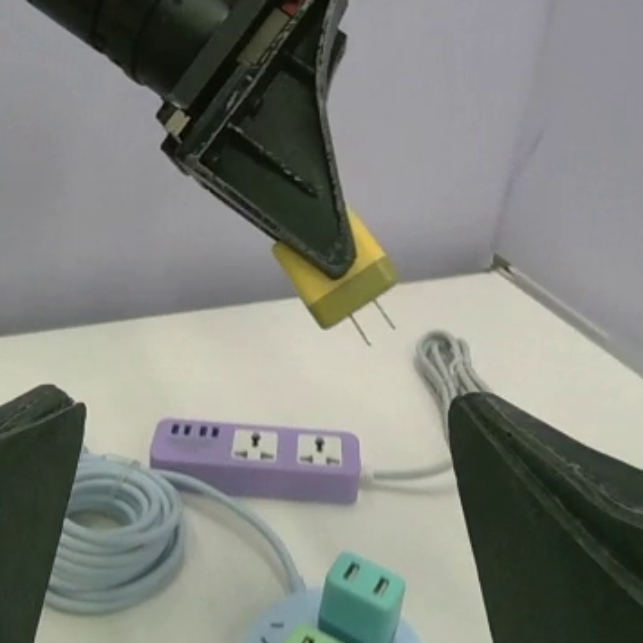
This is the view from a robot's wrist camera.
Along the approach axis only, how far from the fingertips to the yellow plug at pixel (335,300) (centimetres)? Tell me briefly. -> About 12.1 cm along the axis.
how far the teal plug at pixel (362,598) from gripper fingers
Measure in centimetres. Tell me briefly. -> roughly 26.2 cm
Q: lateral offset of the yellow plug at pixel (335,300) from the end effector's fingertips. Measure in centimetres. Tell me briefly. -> 2.8 cm right, approximately.
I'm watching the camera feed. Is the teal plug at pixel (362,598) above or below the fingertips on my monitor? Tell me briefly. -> In the picture, the teal plug at pixel (362,598) is below the fingertips.
